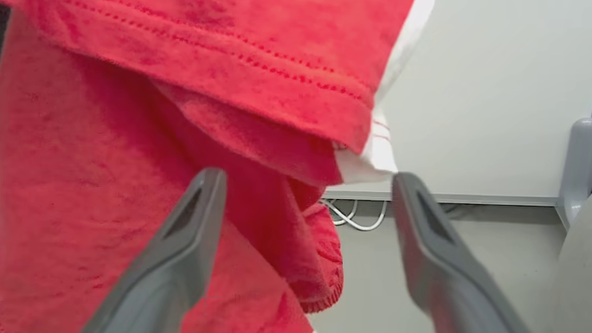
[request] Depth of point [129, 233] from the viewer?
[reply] Roughly 12.8 cm.
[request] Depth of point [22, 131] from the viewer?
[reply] Roughly 12.5 cm.
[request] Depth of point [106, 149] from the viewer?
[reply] Roughly 12.6 cm.
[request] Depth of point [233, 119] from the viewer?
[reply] Roughly 10.4 cm.
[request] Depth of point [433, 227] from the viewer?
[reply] Roughly 8.7 cm.
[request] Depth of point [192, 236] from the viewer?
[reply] Roughly 8.4 cm.
